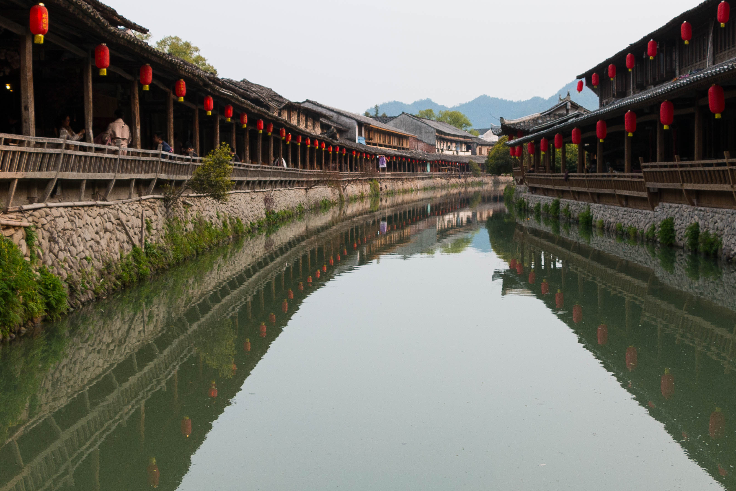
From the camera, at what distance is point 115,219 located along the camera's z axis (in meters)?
14.7

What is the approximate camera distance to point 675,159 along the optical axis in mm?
19727

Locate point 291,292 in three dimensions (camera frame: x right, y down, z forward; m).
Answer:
(-1.60, 0.97, 15.84)

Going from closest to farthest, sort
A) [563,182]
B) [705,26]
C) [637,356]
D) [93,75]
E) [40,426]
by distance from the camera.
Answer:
[40,426]
[637,356]
[93,75]
[705,26]
[563,182]

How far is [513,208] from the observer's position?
44.9 m

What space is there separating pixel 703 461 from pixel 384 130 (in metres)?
69.4

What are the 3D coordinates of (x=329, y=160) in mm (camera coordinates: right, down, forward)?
(-2763, -6121, 52818)

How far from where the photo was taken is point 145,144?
25433 mm

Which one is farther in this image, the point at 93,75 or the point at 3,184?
the point at 93,75

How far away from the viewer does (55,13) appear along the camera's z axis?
1217 cm

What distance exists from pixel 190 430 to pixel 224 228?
634 inches

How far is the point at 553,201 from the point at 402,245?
417 inches

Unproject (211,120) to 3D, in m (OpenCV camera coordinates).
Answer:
(-6.25, -5.01, 29.56)

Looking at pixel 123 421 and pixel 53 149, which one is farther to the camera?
pixel 53 149

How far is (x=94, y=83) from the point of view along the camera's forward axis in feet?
63.9

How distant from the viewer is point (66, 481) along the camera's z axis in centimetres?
643

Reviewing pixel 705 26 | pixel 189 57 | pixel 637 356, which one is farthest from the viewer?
pixel 189 57

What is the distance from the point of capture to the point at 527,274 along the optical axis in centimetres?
1810

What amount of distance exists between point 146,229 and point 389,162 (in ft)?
195

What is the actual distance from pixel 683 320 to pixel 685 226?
8.47m

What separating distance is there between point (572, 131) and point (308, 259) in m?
13.7

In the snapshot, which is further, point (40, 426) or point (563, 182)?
point (563, 182)

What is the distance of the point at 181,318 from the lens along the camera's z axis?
12.8 m
